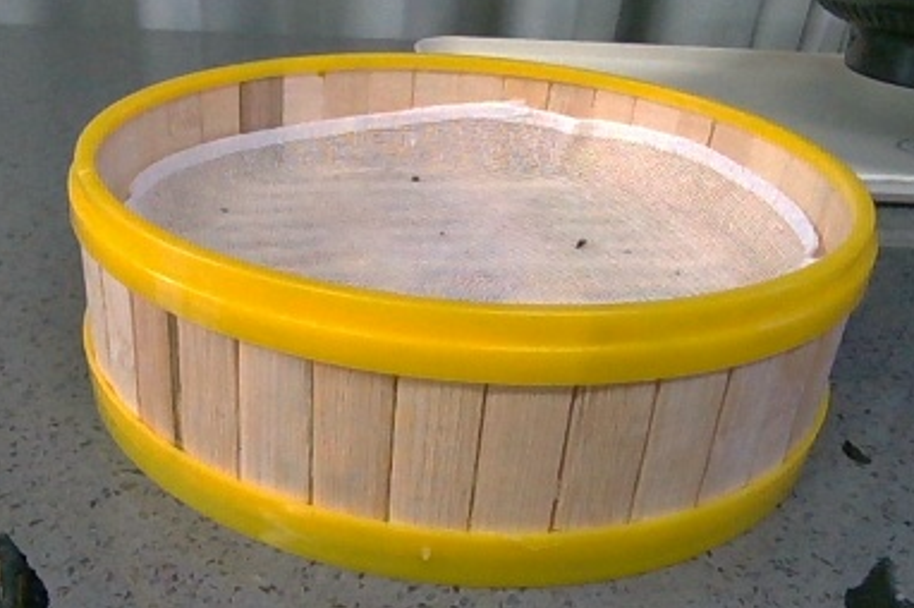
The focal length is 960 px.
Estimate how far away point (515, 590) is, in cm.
21.2
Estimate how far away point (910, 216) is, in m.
0.434
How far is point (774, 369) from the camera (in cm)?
20.4
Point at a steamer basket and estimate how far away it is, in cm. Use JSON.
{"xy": [405, 436], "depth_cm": 19.4}
